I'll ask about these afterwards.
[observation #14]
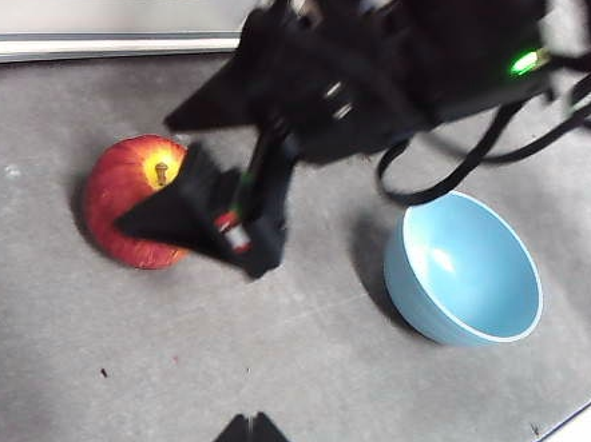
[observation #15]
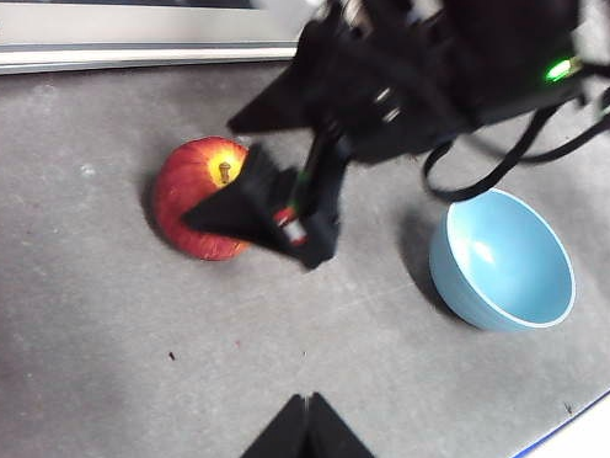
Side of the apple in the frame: left.
